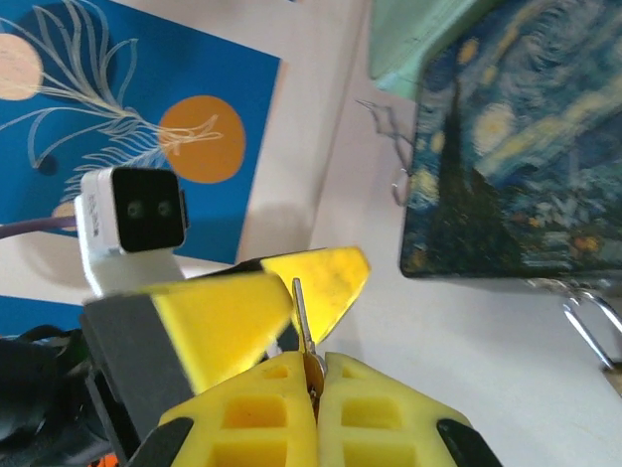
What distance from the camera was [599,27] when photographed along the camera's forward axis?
0.18m

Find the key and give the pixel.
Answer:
(304, 316)

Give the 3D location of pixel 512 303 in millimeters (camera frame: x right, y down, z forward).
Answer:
(153, 53, 295)

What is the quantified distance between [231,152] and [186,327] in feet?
2.22

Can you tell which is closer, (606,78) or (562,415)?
(606,78)

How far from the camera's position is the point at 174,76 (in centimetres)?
69.9

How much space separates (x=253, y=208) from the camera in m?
0.78

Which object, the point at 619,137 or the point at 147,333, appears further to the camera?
the point at 619,137

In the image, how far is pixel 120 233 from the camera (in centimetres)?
18.0

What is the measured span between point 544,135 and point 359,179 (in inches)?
16.54

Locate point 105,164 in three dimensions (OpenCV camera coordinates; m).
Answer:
(-0.366, -0.123, 0.688)

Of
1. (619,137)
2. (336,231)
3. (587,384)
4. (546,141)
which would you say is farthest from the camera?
(336,231)

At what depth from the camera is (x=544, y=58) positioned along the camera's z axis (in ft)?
0.67

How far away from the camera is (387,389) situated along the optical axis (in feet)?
0.24

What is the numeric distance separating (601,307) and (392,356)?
0.23 metres

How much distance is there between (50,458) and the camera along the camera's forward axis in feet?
0.69

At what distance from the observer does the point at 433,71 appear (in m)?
0.30

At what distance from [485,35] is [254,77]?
563mm
